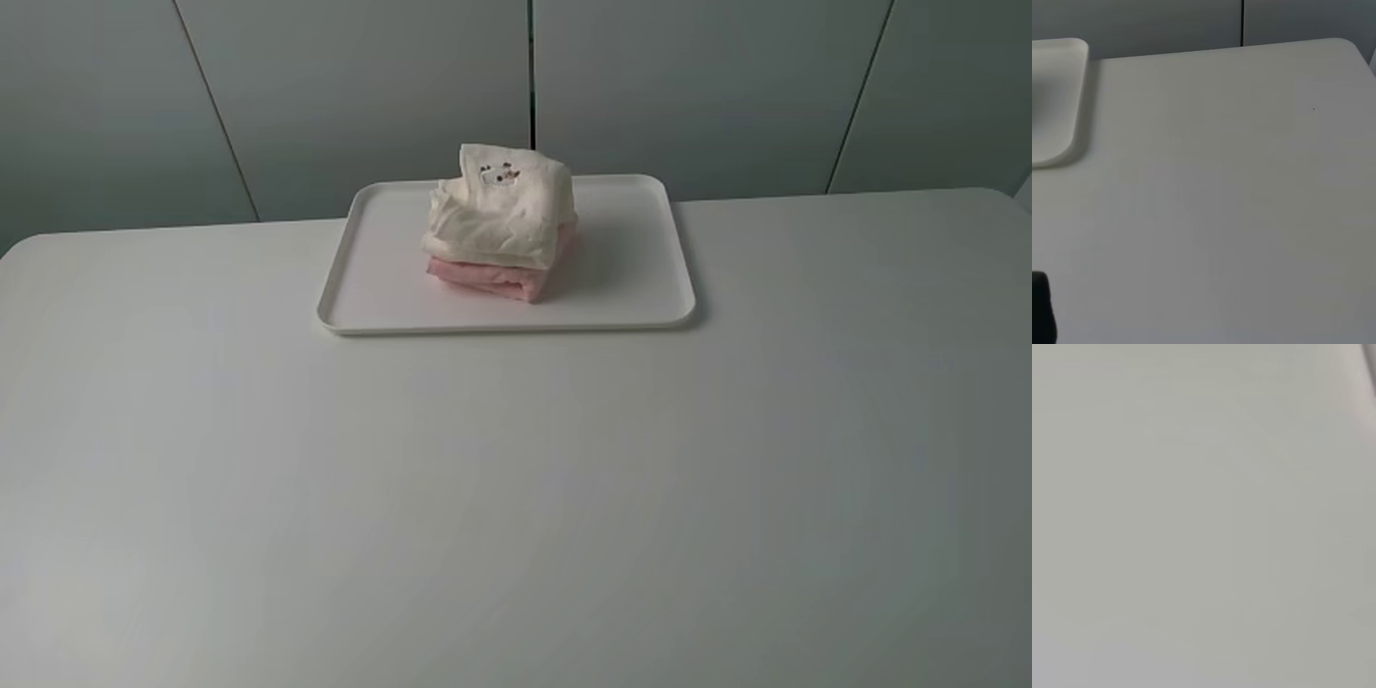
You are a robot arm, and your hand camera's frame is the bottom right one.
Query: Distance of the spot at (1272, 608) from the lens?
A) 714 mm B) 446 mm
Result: B) 446 mm
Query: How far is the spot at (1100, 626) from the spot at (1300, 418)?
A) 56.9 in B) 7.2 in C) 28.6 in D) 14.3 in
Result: B) 7.2 in
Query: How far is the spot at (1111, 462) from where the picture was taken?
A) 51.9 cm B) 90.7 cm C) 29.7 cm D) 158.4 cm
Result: A) 51.9 cm
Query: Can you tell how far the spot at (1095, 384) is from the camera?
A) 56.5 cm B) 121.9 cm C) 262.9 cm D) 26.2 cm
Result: A) 56.5 cm
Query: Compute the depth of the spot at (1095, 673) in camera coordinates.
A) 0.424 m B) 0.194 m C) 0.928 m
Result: A) 0.424 m
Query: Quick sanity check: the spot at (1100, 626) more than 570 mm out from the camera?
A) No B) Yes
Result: A) No
